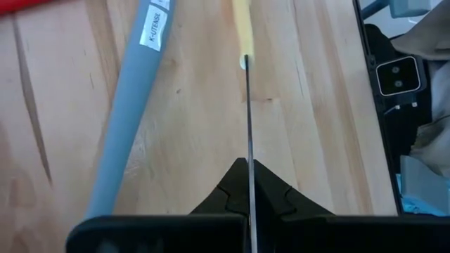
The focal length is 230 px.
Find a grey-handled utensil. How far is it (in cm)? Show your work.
Pixel: (130, 105)
Edge pixels: (113, 104), (143, 112)
Size in pixels = sqrt((143 - 113)^2 + (112 - 104)^2) = 31 px
Actual size: about 1.6 cm
Distance = focal length * actual size / size in pixels = 230 * 1.6 / 31 = 11.9 cm
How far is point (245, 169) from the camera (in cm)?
9.1
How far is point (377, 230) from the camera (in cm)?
3.5
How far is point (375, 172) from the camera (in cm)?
29.2
